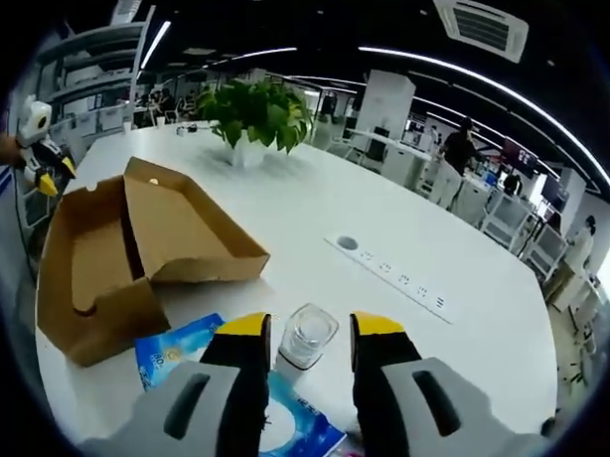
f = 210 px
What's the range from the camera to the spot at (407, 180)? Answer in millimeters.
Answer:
Roughly 2746 mm
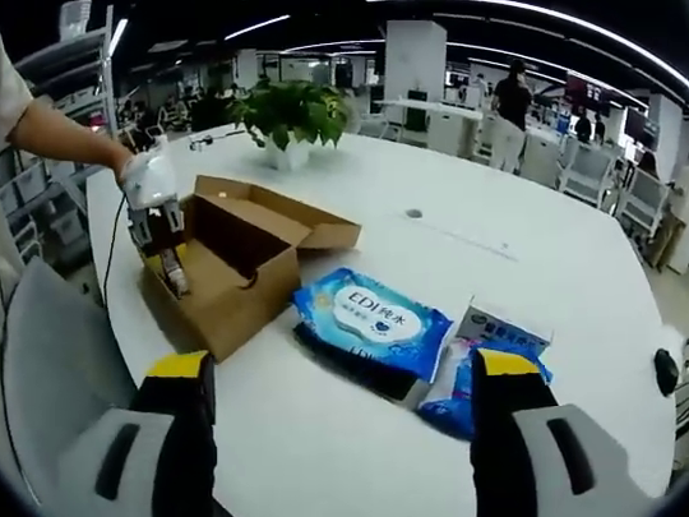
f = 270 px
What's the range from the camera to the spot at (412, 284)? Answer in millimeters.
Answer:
Roughly 406 mm
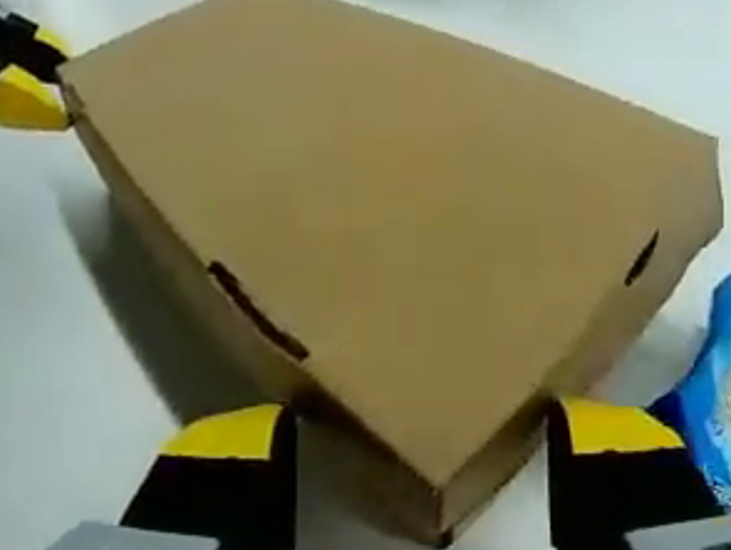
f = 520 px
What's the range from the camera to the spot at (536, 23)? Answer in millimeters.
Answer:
Roughly 441 mm
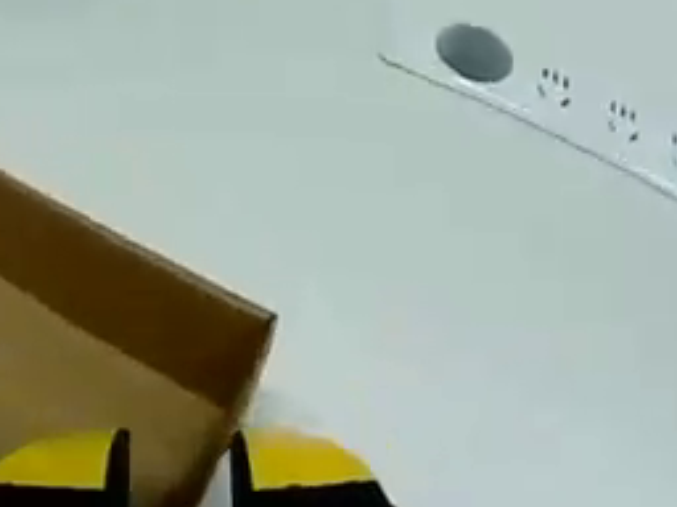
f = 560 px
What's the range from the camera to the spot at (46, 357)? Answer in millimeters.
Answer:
Roughly 156 mm
